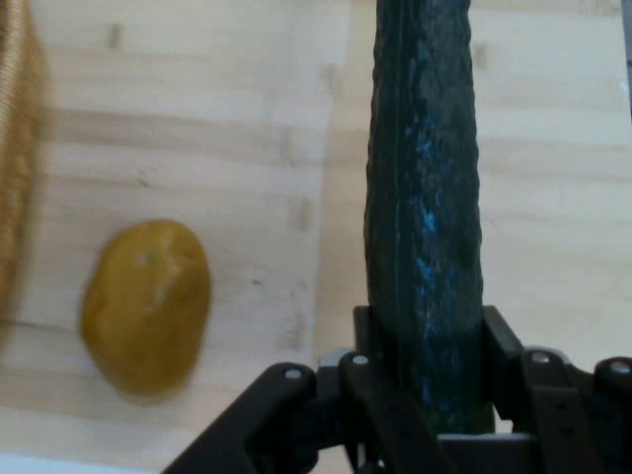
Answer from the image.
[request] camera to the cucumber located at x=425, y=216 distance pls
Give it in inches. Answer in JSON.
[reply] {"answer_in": 6.2}
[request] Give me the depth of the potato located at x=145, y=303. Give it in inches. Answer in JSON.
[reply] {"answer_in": 11.6}
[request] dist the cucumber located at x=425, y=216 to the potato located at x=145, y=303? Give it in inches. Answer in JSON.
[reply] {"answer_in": 7.1}
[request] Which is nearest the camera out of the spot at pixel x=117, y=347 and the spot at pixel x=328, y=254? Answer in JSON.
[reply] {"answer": "spot at pixel x=117, y=347"}
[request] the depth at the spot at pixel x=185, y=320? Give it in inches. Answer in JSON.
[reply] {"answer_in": 12.1}
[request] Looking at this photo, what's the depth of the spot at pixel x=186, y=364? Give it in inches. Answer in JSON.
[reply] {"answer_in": 12.3}
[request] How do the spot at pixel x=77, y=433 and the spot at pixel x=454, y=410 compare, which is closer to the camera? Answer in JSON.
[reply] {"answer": "spot at pixel x=454, y=410"}
